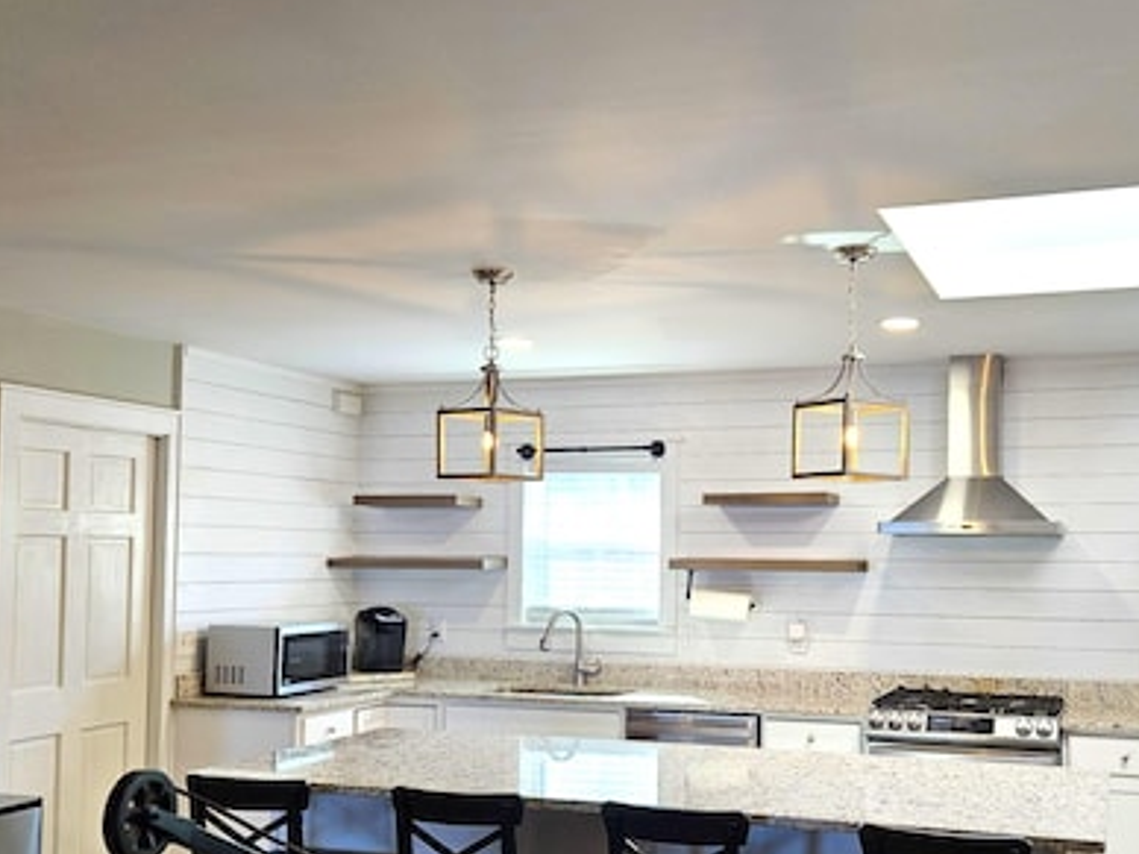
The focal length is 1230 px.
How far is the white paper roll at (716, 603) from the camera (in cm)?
612.5
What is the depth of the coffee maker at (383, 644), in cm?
643.4
